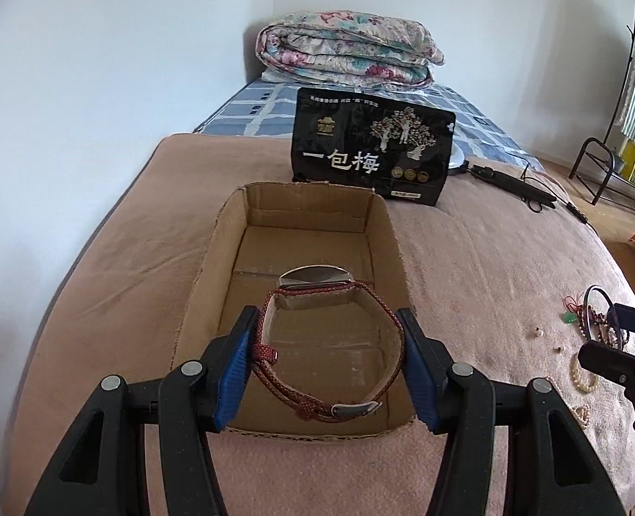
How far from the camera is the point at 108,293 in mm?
270

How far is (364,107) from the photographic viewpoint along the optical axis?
1.183 feet

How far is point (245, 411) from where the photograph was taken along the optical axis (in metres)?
0.206

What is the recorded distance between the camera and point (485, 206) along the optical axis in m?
0.443

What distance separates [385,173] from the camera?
0.404 m

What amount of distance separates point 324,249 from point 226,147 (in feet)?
1.064

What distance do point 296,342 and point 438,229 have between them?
0.261 meters

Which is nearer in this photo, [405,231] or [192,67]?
[405,231]

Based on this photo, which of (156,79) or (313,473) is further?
(156,79)

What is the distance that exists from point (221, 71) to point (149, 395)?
931 millimetres

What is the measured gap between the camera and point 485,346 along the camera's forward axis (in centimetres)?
25.8

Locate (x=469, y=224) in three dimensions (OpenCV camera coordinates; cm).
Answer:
(23.7, -5.0, 40.2)

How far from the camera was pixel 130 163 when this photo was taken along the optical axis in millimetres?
412

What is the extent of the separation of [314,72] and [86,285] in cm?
105.2

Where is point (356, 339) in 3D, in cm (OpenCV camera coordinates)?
(3.6, 7.7, 26.1)

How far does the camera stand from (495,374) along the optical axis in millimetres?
234

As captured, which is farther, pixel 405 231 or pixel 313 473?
pixel 405 231
